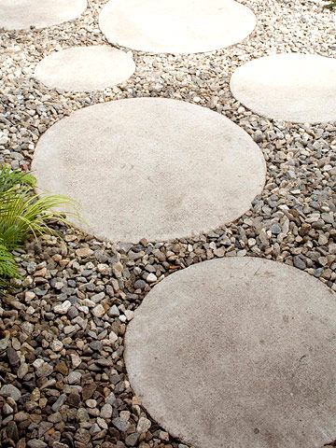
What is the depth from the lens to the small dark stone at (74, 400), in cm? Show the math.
Opposite edges: (74, 392), (74, 407)
Physical size across the line of sight ≈ 4.9 cm
Size in pixels = 407 − 392 = 15 px
Focal length ≈ 540 px
Depth = focal length × physical size ÷ size in pixels = 540 × 4.9 ÷ 15 = 176.4 cm
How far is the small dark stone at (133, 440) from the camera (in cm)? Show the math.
Opposite edges: (132, 433), (132, 446)
Physical size across the line of sight ≈ 4.3 cm
Size in pixels = 446 − 433 = 13 px
Depth = focal length × physical size ÷ size in pixels = 540 × 4.3 ÷ 13 = 178.6 cm
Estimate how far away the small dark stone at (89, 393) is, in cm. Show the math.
Opposite edges: (92, 383), (84, 401)
Physical size across the line of sight ≈ 6.5 cm
Size in pixels = √((92 − 84)² + (401 − 383)²) = 20 px
Depth = focal length × physical size ÷ size in pixels = 540 × 6.5 ÷ 20 = 175.5 cm
